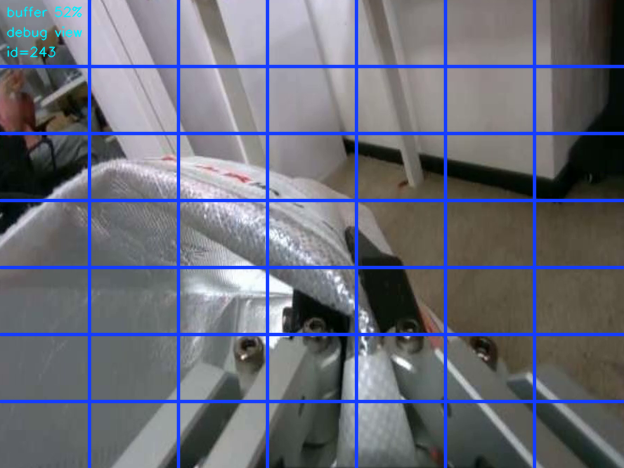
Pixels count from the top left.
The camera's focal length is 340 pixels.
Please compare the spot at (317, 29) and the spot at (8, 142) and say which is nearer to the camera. the spot at (317, 29)
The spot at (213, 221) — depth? about 0.12 metres
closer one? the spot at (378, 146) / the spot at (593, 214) the spot at (593, 214)
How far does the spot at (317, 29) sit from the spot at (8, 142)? about 1.62 metres
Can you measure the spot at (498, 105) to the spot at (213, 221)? about 0.99 metres
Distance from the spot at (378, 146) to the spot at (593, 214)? about 0.78 metres
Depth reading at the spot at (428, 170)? about 1.23 metres
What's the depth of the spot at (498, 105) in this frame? about 0.91 metres
